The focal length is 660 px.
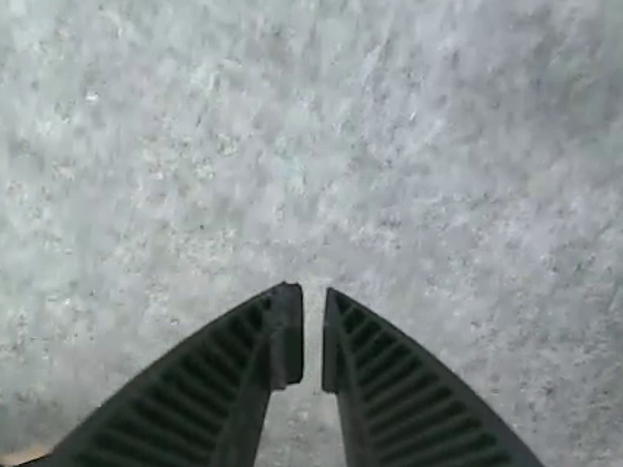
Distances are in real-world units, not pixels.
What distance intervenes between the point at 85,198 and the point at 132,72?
1.74 inches

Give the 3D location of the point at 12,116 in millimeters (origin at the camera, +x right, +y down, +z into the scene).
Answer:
(-86, -34, 194)

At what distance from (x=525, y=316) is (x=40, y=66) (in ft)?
0.546

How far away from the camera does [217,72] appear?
18.3 cm

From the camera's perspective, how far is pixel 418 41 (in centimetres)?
17.5

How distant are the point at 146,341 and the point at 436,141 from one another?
0.394ft

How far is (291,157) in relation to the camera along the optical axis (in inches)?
7.65

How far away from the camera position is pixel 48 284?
223mm

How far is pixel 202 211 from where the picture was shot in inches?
8.09

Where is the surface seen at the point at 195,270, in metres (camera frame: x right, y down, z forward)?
(-0.037, 0.012, 0.216)

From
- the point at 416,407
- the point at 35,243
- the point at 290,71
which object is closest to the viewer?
the point at 416,407

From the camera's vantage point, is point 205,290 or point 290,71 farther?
point 205,290

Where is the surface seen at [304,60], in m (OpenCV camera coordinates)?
(-0.002, -0.048, 0.180)

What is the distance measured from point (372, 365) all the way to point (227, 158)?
0.338 ft

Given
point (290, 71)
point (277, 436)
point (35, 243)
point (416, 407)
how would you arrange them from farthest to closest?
point (277, 436), point (35, 243), point (290, 71), point (416, 407)

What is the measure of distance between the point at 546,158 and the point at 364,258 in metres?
0.063

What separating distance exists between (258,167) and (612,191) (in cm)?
10.6

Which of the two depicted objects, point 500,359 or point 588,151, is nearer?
point 588,151

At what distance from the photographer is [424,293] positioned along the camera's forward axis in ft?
0.704

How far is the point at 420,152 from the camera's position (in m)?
0.191

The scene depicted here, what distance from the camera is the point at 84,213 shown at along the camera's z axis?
0.685 feet

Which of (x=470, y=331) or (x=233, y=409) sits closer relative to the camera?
(x=233, y=409)

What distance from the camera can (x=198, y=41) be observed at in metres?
0.179
